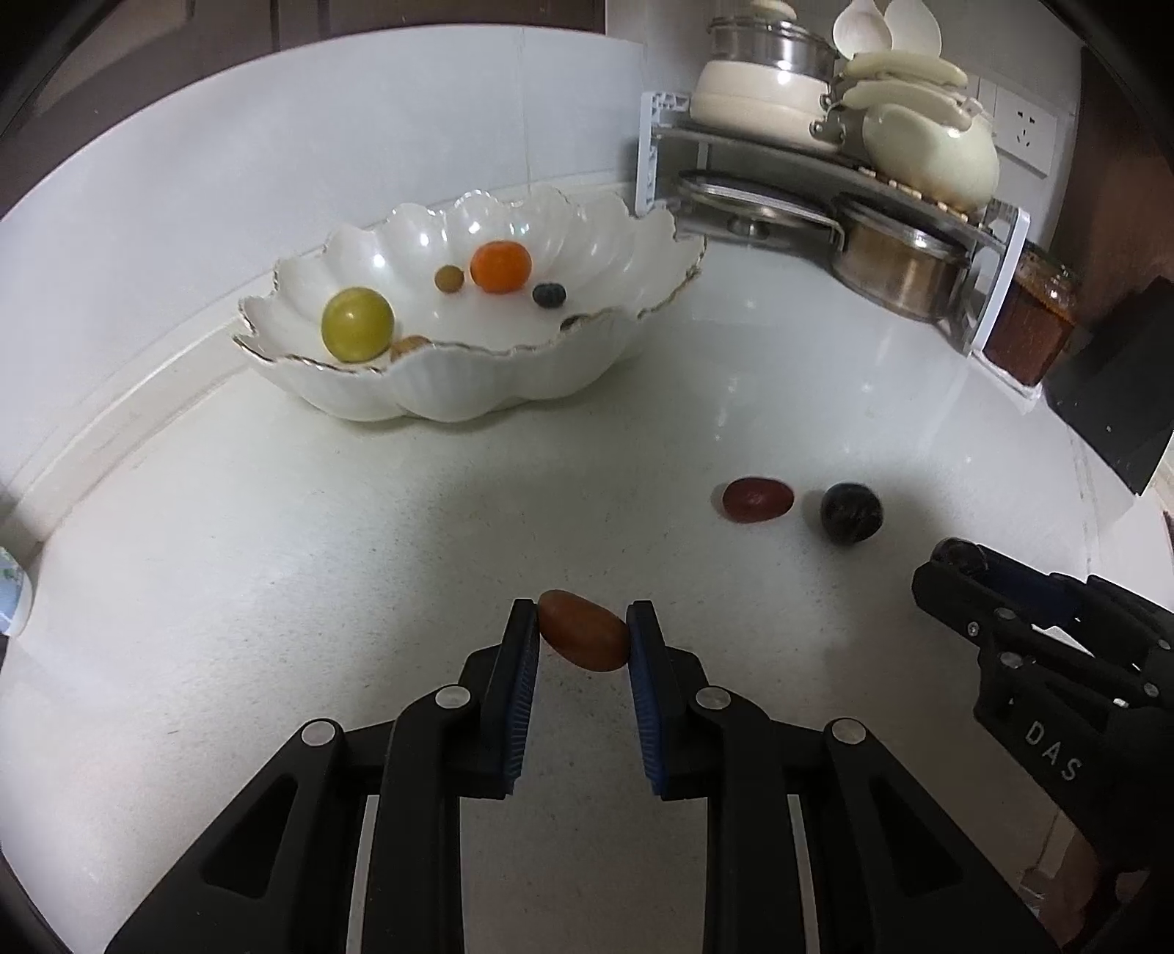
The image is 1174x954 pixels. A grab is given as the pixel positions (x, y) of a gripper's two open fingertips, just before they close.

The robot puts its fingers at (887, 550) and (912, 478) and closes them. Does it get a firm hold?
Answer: No

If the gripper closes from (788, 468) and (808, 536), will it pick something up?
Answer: No

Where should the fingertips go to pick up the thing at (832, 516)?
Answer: [[784, 511], [897, 532]]

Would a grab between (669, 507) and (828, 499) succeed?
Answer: No

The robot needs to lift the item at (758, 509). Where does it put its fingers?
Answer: [[737, 464], [770, 557]]

